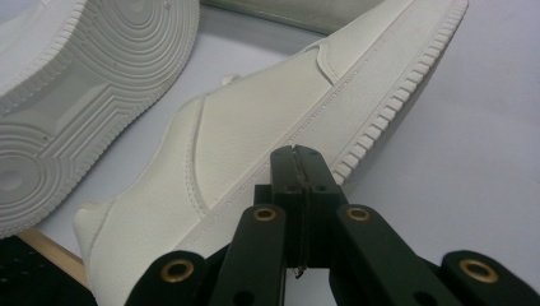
In this image, the depth of the spot at pixel (63, 125) is roughly 19.5 centimeters.
The distance from the camera to the spot at pixel (387, 246) comes out to 5.8 centimeters.
Relative to the camera, the spot at pixel (338, 216) sits at a depth of 7.0 centimeters.
